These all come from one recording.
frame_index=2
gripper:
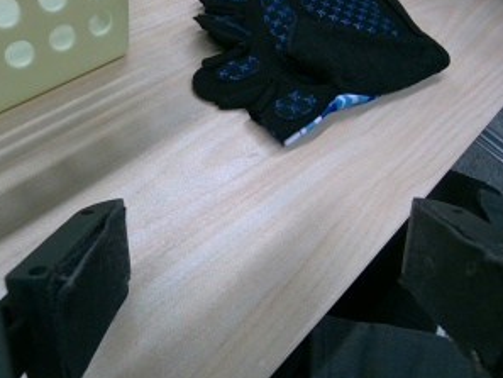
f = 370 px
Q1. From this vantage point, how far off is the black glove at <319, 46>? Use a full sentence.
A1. By my estimate, the black glove at <319, 46> is 16.7 centimetres from the camera.

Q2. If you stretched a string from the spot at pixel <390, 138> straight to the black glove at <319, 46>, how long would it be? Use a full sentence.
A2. The segment joining the spot at pixel <390, 138> and the black glove at <319, 46> has a length of 5.2 centimetres.

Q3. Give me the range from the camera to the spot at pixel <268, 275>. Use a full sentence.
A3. From where the picture was taken, the spot at pixel <268, 275> is about 12.1 centimetres away.

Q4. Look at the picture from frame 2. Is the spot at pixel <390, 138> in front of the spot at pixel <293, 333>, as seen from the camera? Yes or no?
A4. No.

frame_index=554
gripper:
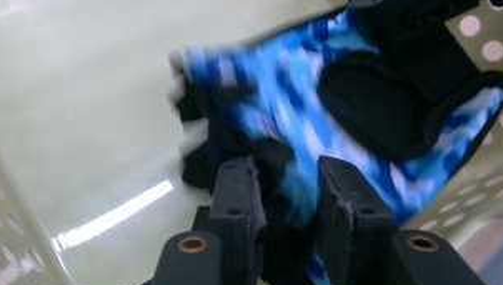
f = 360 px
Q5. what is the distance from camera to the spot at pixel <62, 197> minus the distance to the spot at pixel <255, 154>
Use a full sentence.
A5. Relative to the camera, the spot at pixel <62, 197> is deeper than the spot at pixel <255, 154> by 2.8 centimetres.

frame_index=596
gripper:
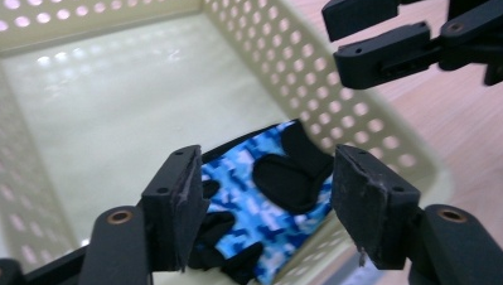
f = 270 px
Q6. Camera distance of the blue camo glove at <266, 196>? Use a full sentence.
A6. The camera sees the blue camo glove at <266, 196> at a depth of 18.9 centimetres.

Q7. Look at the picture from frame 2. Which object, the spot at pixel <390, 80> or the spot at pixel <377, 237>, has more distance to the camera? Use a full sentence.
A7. Comparing how far the spot at pixel <390, 80> and the spot at pixel <377, 237> are from the camera, the farther is the spot at pixel <390, 80>.

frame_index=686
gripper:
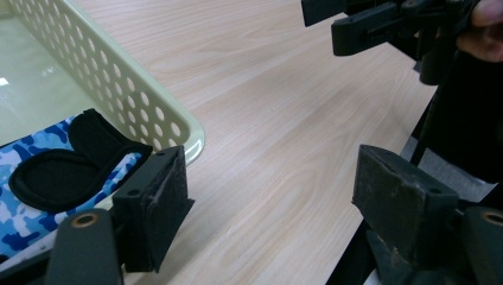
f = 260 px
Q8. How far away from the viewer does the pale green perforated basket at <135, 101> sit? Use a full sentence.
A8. Seen from the camera, the pale green perforated basket at <135, 101> lies at a depth of 17.1 centimetres.

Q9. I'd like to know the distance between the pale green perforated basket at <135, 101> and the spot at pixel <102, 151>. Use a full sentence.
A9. As the crow flies, the pale green perforated basket at <135, 101> to the spot at pixel <102, 151> is 4.2 centimetres.

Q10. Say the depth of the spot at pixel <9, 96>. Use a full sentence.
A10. The range from the camera to the spot at pixel <9, 96> is 20.9 centimetres.

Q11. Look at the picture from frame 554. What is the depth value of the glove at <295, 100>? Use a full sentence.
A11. The camera sees the glove at <295, 100> at a depth of 12.9 centimetres.

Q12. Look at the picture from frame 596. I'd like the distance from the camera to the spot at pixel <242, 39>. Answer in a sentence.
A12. The distance between the camera and the spot at pixel <242, 39> comes out to 26.7 centimetres.

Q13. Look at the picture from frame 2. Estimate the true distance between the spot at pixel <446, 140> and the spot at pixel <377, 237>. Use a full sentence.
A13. Measured in 3D, the distance from the spot at pixel <446, 140> to the spot at pixel <377, 237> is 7.0 centimetres.

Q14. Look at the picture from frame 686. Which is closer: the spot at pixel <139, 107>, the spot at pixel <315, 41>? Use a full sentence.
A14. When the spot at pixel <139, 107> and the spot at pixel <315, 41> are compared by distance to the camera, the closer is the spot at pixel <139, 107>.

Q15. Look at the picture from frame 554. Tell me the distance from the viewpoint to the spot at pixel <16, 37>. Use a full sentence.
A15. By my estimate, the spot at pixel <16, 37> is 17.3 centimetres from the camera.

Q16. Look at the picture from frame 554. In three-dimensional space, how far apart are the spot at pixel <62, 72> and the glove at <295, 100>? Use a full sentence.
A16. In the real scene, the spot at pixel <62, 72> and the glove at <295, 100> are separated by 11.3 centimetres, point to point.

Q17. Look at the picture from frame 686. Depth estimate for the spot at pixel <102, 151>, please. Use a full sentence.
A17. The spot at pixel <102, 151> appears at a camera distance of 17.6 centimetres.

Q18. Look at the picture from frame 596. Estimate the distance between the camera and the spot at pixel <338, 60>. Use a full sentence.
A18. The spot at pixel <338, 60> has a depth from the camera of 13.3 centimetres.

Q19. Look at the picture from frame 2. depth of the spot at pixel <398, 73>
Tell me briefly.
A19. The depth of the spot at pixel <398, 73> is 17.4 centimetres.

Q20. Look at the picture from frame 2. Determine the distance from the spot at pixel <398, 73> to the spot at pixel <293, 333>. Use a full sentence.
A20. Measured in 3D, the distance from the spot at pixel <398, 73> to the spot at pixel <293, 333> is 12.8 centimetres.

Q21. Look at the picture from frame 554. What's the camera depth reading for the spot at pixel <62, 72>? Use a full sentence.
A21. The camera is separated from the spot at pixel <62, 72> by 17.1 centimetres.

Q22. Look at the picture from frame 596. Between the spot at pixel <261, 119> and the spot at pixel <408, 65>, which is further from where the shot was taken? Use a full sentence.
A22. From the camera's viewpoint, the farther of the spot at pixel <408, 65> and the spot at pixel <261, 119> is the spot at pixel <261, 119>.

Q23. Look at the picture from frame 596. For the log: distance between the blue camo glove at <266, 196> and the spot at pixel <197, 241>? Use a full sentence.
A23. A straight line from the blue camo glove at <266, 196> to the spot at pixel <197, 241> would be 5.5 centimetres long.

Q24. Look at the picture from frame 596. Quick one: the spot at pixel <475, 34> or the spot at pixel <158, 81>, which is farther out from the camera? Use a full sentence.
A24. Of the spot at pixel <158, 81> and the spot at pixel <475, 34>, the one sitting further away is the spot at pixel <158, 81>.

